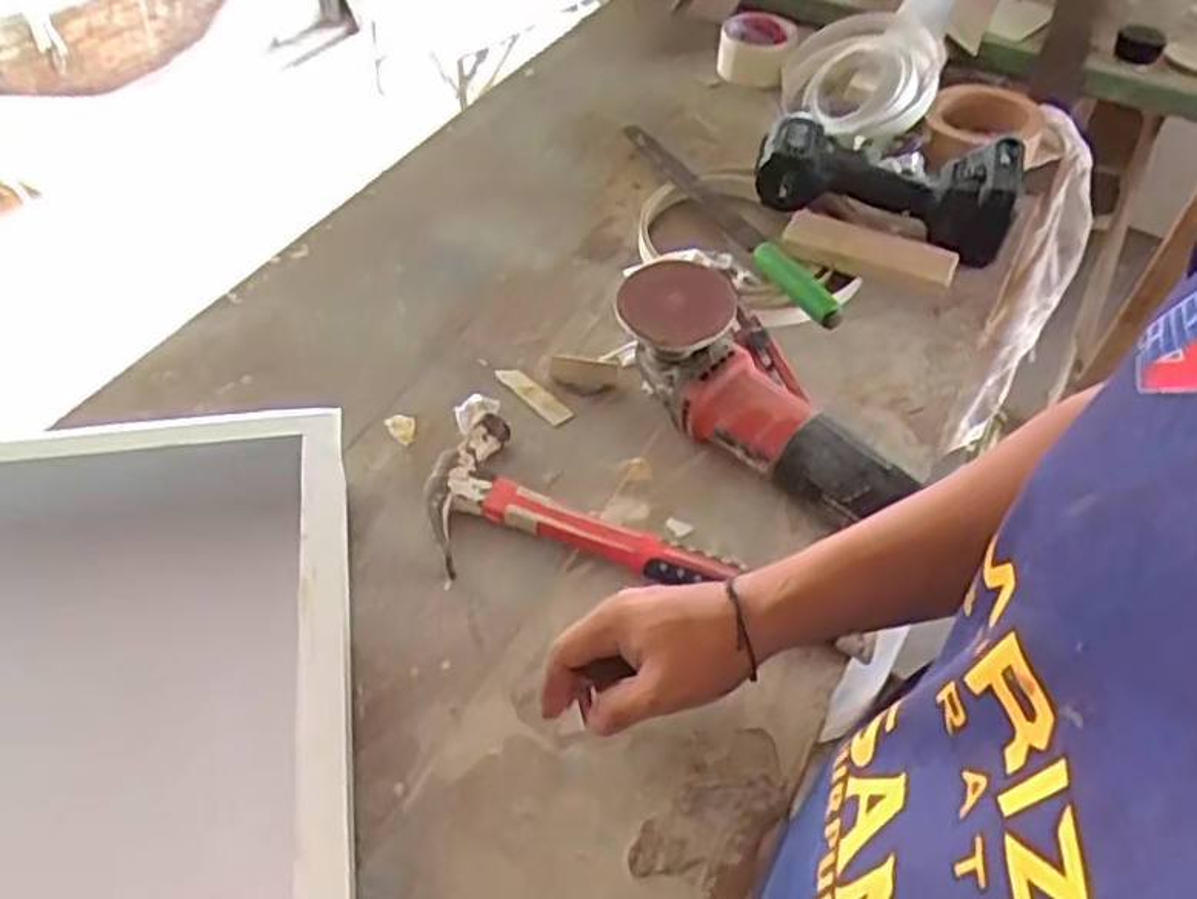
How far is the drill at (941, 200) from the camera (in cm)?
88.8
